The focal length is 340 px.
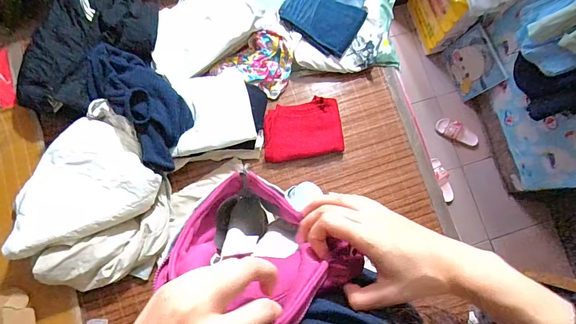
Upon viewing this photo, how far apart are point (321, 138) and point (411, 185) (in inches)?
15.92

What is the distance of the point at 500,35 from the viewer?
5.075 feet

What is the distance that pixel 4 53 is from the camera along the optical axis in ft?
4.09

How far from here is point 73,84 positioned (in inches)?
45.57

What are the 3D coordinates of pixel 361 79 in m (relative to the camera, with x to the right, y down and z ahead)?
(0.300, -0.333, 1.374)

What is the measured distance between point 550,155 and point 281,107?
1.23 meters

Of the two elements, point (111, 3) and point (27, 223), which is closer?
point (27, 223)

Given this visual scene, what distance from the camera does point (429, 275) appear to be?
30.3 cm

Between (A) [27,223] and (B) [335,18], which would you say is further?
(B) [335,18]

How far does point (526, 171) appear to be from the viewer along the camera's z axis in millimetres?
1644

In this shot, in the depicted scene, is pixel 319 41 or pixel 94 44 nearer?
pixel 94 44

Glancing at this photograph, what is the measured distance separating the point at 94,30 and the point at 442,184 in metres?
1.65

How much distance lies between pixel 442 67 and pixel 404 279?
1.82 meters

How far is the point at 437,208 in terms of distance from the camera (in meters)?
1.33

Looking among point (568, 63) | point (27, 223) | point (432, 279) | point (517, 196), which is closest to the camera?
point (432, 279)

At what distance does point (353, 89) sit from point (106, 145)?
3.087 ft

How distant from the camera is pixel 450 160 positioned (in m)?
1.82

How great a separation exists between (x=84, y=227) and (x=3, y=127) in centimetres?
51.5

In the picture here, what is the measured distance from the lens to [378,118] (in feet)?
4.52

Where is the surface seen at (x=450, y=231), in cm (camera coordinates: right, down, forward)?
(61.9, 26.6, 129.5)

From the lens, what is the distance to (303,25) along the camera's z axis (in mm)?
1280

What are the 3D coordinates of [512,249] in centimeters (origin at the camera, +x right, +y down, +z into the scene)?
(110.3, 42.8, 166.6)

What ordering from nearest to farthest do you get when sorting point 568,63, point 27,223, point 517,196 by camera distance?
point 27,223 → point 568,63 → point 517,196
